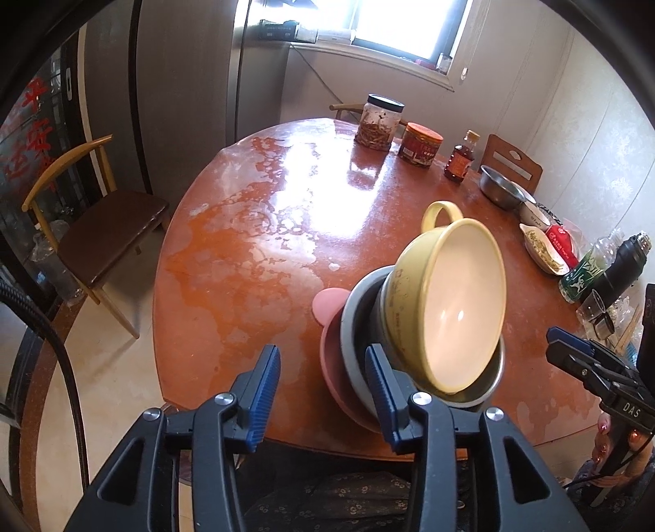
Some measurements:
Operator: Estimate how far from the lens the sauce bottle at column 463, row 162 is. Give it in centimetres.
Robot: around 52cm
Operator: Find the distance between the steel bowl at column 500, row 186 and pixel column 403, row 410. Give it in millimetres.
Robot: around 693mm
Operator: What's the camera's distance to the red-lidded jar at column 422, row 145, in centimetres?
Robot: around 52cm
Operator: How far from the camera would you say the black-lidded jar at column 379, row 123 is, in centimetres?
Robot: around 51cm
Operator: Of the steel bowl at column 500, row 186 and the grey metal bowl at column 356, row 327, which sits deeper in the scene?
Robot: the steel bowl
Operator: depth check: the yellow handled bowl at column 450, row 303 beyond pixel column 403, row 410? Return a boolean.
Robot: true
